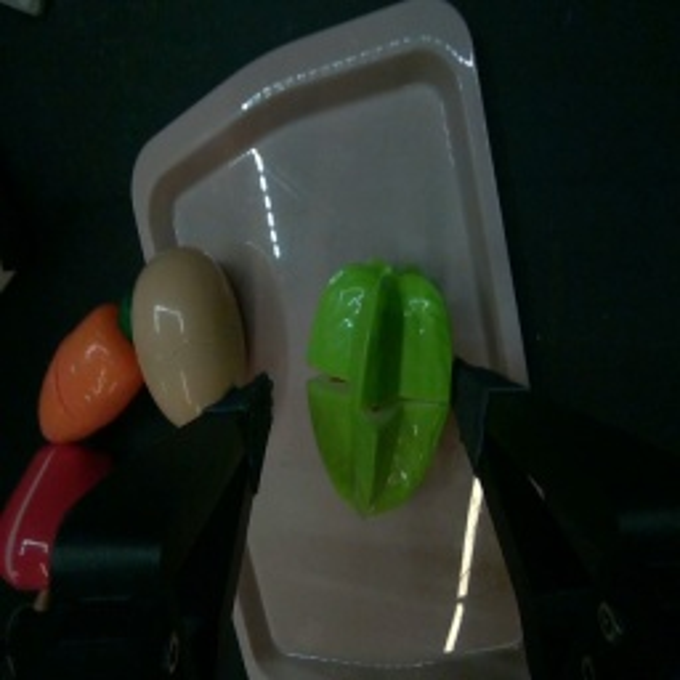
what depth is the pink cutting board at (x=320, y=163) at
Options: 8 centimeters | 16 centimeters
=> 16 centimeters
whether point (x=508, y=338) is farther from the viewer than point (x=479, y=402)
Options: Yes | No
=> Yes
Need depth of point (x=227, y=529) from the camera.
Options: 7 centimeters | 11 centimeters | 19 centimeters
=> 11 centimeters
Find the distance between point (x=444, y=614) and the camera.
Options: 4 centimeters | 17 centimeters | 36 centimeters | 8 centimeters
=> 17 centimeters
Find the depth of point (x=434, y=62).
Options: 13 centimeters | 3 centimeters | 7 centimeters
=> 13 centimeters
